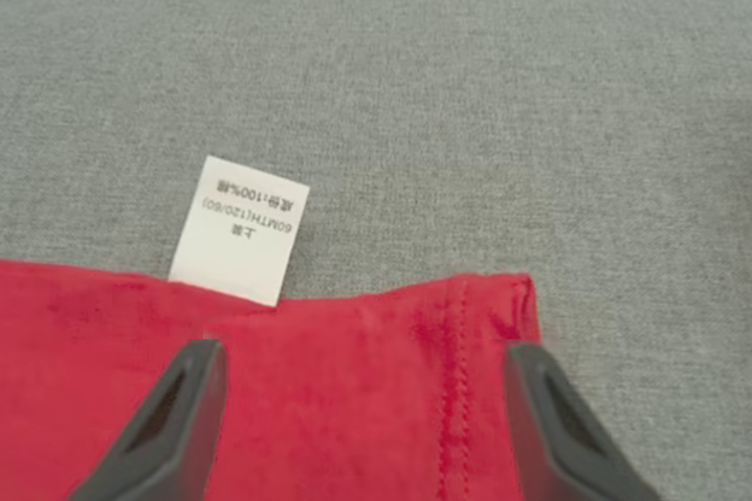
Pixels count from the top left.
Wider than 1 cm? I mean the tag. Format: JSON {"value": true}
Tell me the distance from the viewpoint to the tag. Report lengths in centimeters. Format: JSON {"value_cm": 16.5}
